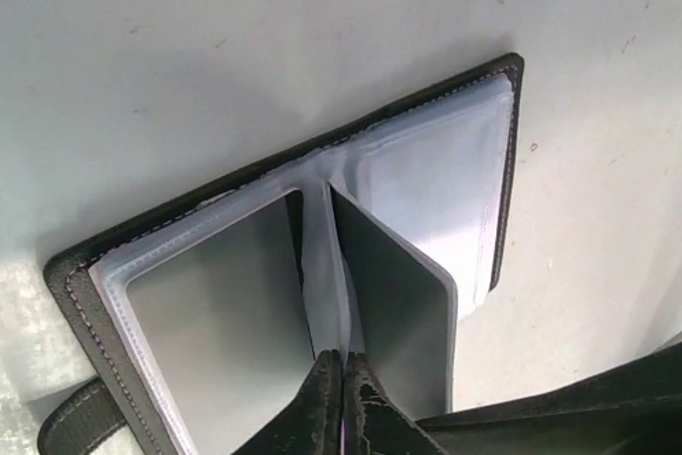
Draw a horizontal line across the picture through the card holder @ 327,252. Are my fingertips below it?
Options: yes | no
yes
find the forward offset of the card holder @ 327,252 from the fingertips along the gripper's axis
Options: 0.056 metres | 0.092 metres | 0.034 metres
0.034 metres
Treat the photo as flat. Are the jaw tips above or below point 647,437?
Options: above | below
above
